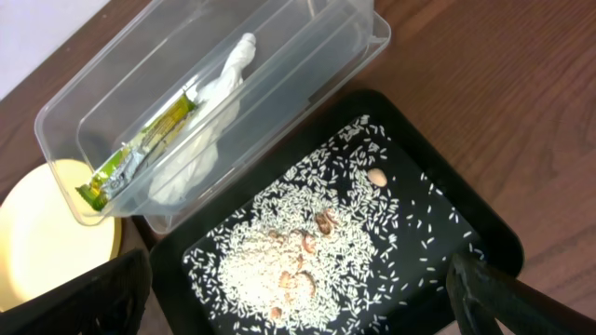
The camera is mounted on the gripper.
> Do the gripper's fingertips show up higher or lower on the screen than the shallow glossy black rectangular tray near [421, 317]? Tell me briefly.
In the shot, the gripper's fingertips appear higher than the shallow glossy black rectangular tray near [421, 317].
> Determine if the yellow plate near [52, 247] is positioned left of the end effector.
Yep.
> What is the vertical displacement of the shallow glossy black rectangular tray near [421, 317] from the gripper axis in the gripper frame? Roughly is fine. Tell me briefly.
0.14 meters down.
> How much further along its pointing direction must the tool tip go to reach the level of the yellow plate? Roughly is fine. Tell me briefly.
Approx. 0.21 meters.
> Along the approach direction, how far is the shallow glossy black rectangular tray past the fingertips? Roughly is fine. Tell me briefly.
Roughly 0.10 meters.
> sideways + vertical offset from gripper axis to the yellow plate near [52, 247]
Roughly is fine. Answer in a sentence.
The gripper should go 0.29 meters left and 0.17 meters down.
